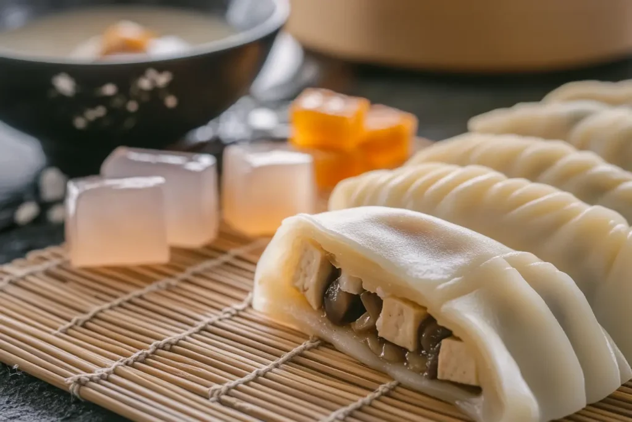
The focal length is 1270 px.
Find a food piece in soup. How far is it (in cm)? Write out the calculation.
Location: (126, 38)
Opposite edges: (101, 42), (155, 34)
Apparent span = sqrt((155 - 101)**2 + (42 - 34)**2) = 55 px
Physical span ~ 1.7 cm
Distance = focal length * physical span / apparent span = 1270 * 1.7 / 55 = 39.3 cm
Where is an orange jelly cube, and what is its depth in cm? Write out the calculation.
Location: (327, 120)
Opposite edges: (291, 120), (363, 120)
Apparent span = 363 - 291 = 72 px
Physical span ~ 2.2 cm
Distance = focal length * physical span / apparent span = 1270 * 2.2 / 72 = 38.8 cm
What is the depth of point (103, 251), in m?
0.34
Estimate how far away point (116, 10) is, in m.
0.44
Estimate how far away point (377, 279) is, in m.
0.30
